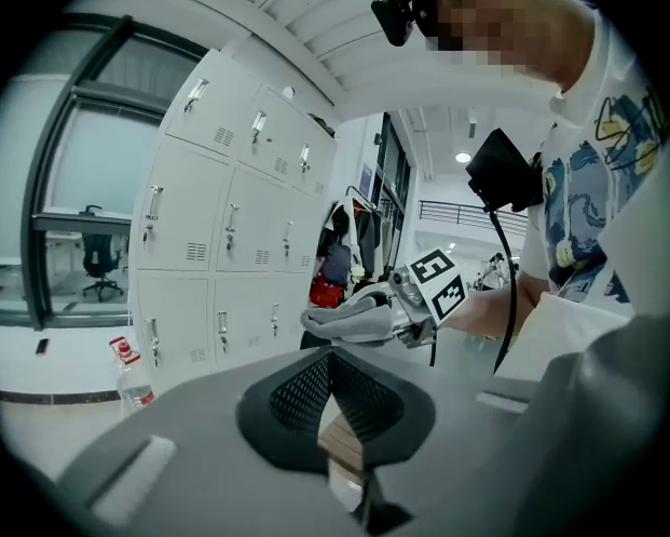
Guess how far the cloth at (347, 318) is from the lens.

around 0.22 meters

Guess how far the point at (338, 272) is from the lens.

around 1.32 meters

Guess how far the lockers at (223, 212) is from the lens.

around 0.52 meters

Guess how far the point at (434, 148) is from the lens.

around 3.72 meters

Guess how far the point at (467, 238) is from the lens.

around 4.22 meters

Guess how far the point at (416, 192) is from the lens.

around 4.70 meters

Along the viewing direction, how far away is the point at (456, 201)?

around 4.38 meters

